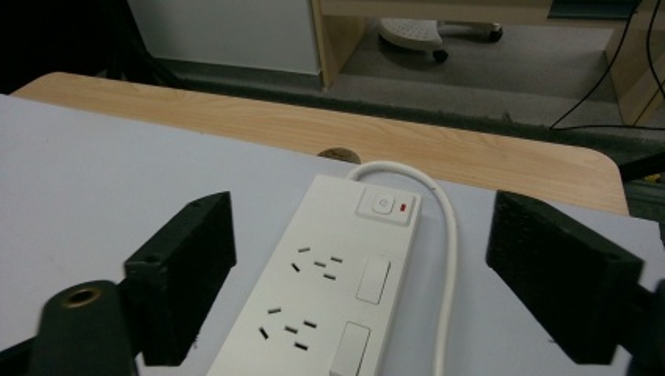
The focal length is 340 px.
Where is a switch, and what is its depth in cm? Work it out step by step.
Position in the image: (347, 361)
Opposite edges: (337, 347), (362, 356)
Size in pixels = √((362 - 337)² + (356 - 347)²) = 27 px
Real size ≈ 1.4 cm
Depth = focal length · real size / size in pixels = 340 · 1.4 / 27 = 17.6 cm
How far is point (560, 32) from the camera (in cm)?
175.3
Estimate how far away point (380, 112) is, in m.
1.43
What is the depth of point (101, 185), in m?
0.33
